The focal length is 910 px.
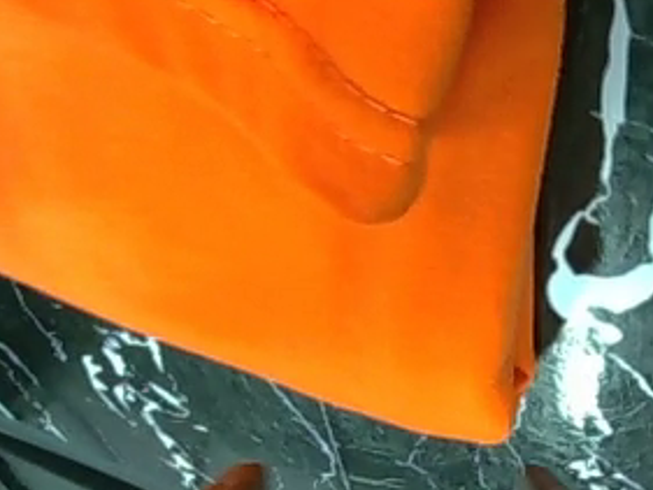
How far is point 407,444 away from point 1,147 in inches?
4.91

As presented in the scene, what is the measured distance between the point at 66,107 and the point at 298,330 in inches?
2.34

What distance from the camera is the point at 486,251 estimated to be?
0.146 m

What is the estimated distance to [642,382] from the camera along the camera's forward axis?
175 mm

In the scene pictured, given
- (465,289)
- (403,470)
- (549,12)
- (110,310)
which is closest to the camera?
(549,12)

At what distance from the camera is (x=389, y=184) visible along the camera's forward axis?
11.3cm

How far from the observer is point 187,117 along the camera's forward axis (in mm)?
163

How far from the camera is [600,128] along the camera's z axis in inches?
5.56

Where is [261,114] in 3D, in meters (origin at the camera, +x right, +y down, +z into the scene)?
(-0.008, -0.017, 0.123)

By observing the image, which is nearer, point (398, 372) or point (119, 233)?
point (398, 372)

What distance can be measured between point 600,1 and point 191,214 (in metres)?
0.084

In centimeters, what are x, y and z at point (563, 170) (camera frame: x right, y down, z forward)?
(3.9, -1.2, 15.1)

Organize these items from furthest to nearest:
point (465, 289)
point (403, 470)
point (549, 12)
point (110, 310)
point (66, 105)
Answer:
point (403, 470)
point (110, 310)
point (66, 105)
point (465, 289)
point (549, 12)

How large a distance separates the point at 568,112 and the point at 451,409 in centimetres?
5.9

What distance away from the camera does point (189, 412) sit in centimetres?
30.6

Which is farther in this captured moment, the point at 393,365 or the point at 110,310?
the point at 110,310

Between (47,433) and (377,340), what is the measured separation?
0.926ft

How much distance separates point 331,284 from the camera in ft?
0.545

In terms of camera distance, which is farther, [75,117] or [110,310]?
[110,310]

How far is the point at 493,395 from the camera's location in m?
0.162

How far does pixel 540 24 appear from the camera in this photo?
0.400ft

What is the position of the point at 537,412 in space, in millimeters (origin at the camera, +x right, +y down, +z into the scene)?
(48, 38, 201)

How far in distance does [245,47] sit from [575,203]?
0.064 m
